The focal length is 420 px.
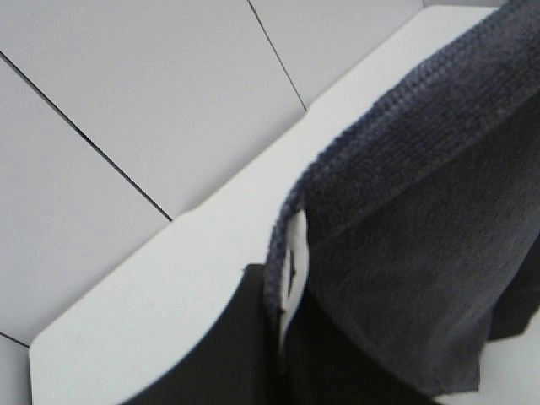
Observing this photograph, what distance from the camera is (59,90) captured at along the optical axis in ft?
2.142

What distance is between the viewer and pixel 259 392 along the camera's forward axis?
6.3 cm

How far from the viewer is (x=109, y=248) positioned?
0.822m

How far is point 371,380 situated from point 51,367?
2.754 feet

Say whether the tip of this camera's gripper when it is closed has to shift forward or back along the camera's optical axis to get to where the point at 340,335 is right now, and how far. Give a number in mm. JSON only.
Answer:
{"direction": "back", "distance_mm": 40}

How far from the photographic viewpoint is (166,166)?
0.809 meters

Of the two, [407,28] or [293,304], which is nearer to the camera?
[293,304]

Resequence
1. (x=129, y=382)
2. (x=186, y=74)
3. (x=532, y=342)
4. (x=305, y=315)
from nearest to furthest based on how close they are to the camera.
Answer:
(x=305, y=315), (x=532, y=342), (x=129, y=382), (x=186, y=74)

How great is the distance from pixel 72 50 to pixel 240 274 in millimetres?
435

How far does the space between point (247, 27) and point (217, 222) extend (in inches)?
14.55

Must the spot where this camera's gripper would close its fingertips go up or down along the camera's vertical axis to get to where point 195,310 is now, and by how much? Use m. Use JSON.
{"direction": "down", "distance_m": 0.172}

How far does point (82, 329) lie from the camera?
0.768m

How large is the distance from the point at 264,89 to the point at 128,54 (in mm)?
278

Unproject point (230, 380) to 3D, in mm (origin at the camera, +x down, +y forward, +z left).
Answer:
(30, 65, 6)

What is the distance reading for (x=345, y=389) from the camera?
0.203ft

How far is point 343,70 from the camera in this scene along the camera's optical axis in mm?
940

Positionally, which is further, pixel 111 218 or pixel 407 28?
pixel 407 28

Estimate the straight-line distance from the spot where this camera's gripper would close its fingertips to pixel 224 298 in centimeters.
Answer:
56.8

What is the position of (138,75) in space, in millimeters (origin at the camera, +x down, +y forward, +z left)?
(-184, 709, 220)

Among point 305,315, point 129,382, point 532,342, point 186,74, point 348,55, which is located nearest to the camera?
point 305,315

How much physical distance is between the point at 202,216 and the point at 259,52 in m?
0.340

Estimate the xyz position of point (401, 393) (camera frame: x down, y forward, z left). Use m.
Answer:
(0.030, 0.061, -0.019)

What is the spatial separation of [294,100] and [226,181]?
231 millimetres

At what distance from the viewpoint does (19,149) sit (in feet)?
2.158

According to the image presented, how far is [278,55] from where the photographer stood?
0.838 m

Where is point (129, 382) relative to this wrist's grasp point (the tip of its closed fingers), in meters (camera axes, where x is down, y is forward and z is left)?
(0.272, 0.521, 0.212)

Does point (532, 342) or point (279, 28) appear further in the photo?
point (279, 28)
